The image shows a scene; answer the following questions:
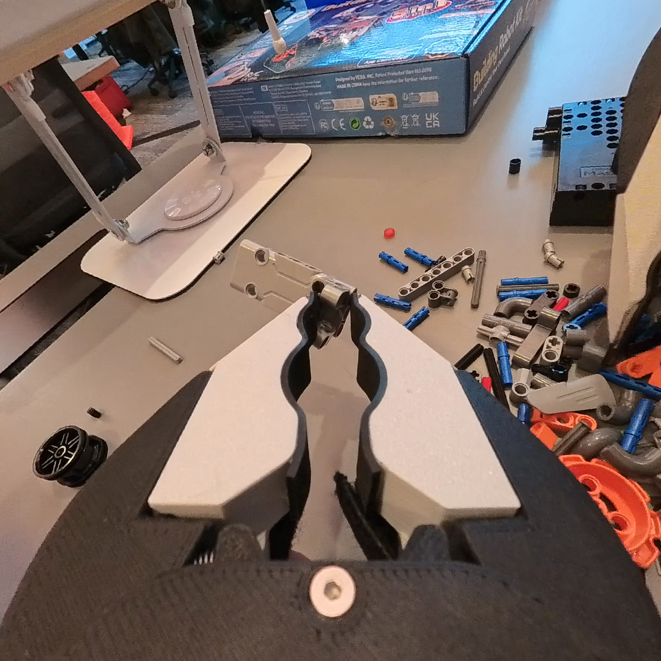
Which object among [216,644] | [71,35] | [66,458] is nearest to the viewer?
[216,644]

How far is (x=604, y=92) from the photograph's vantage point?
29.9cm

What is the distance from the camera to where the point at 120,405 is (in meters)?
0.243

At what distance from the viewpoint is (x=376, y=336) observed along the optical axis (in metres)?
0.108

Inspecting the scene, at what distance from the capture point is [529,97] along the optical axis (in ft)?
1.074

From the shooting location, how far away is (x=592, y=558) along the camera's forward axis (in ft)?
0.181

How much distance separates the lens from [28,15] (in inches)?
8.10

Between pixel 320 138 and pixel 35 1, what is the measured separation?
0.244m

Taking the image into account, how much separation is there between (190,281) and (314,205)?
124 mm

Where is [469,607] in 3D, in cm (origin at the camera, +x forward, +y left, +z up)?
(4.7, -1.8, -3.6)

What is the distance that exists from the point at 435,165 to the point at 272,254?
0.213 meters

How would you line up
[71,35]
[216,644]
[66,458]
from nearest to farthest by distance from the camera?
[216,644] < [66,458] < [71,35]

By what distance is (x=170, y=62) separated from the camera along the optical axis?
3398 millimetres

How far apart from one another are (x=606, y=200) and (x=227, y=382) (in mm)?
232

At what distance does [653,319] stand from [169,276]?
32.4 cm

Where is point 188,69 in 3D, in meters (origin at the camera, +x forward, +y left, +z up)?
(0.336, 0.129, 0.236)

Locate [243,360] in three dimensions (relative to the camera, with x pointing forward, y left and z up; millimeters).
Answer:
(99, 24, -8)

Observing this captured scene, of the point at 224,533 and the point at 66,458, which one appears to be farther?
the point at 66,458

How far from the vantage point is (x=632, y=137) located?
141 millimetres

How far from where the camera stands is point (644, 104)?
138 millimetres

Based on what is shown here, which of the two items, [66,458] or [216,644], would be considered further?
[66,458]

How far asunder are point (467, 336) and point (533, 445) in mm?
132

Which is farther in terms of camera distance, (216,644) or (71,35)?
(71,35)
